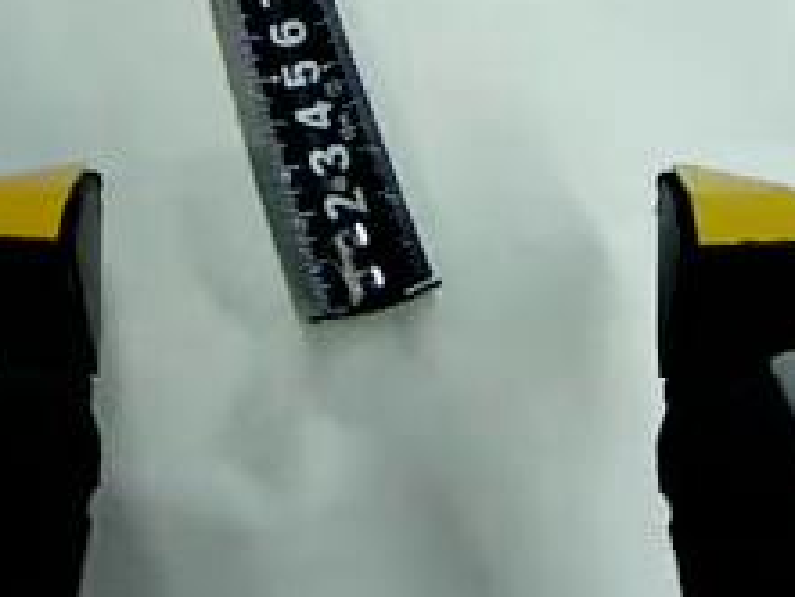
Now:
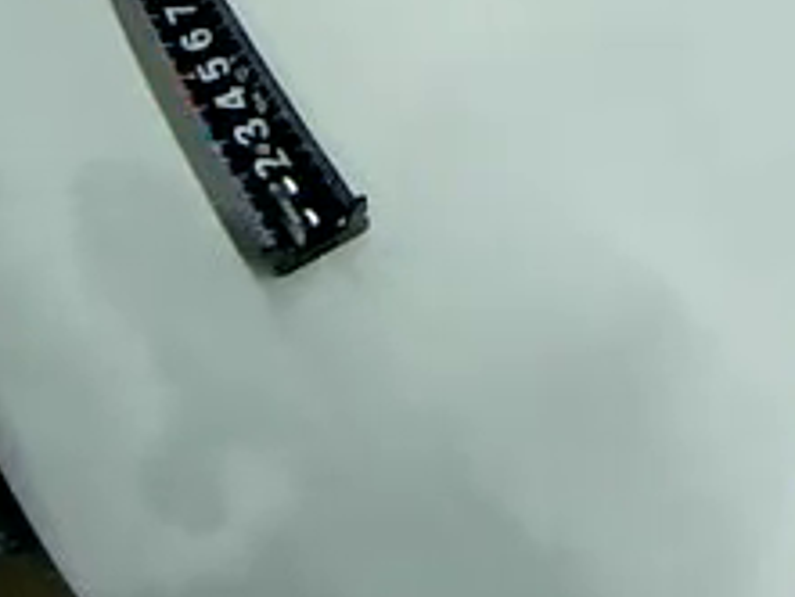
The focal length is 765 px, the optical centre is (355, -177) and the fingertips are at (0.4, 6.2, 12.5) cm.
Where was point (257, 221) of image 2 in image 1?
[315, 269]
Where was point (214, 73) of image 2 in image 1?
[300, 79]
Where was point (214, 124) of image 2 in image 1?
[288, 143]
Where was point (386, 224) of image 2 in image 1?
[459, 291]
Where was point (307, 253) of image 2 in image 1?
[360, 311]
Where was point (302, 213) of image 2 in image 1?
[366, 269]
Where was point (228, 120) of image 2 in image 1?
[306, 141]
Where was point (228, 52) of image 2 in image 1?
[321, 57]
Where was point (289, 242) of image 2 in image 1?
[344, 300]
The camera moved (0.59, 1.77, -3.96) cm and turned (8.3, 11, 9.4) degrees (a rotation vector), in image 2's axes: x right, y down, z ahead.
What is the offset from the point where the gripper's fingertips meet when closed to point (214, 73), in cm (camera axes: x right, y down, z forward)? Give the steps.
Same point in image 1: (300, 79)
Lens distortion: small
Without the rotation = (300, 79) rotated by (-8.3, -11, -9.4) degrees = (197, 238)
Disparity in y = 238 - 73 = 165 px
Pixels from centre = 238 - (-177) = 415 px
Depth = (focal length × move down - pixels from centre × move ahead) / disparity = (765 × 1.77 - 415 × (-3.96)) / 165 = (1354.05 - (-1643.4)) / 165 = 2997.45 / 165 = 18.2 cm
Right of the camera ≈ -3.5 cm
Down from the camera ≈ 6.2 cm
Offset = (right, down, depth) - fingertips = (-3.5, 6.2, 18.2) - (0.4, 6.2, 12.5) = (-3.9, 0.0, 5.7) cm
If I closed now, would that point be between the fingertips? no
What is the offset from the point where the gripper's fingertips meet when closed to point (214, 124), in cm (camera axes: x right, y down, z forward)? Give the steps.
Same point in image 1: (288, 143)
Lens distortion: large, but it has little effect on this depth
Without the rotation = (288, 143) rotated by (-8.3, -11, -9.4) degrees = (195, 316)
Disparity in y = 316 - 124 = 192 px
Pixels from centre = 316 - (-177) = 493 px
Depth = (focal length × move down - pixels from centre × move ahead) / disparity = (765 × 1.77 - 493 × (-3.96)) / 192 = (1354.05 - (-1952.28)) / 192 = 3306.33 / 192 = 17.2 cm
Right of the camera ≈ -3.4 cm
Down from the camera ≈ 7.2 cm
Offset = (right, down, depth) - fingertips = (-3.4, 7.2, 17.2) - (0.4, 6.2, 12.5) = (-3.8, 1.0, 4.7) cm
If I closed now, would that point be between the fingertips? no
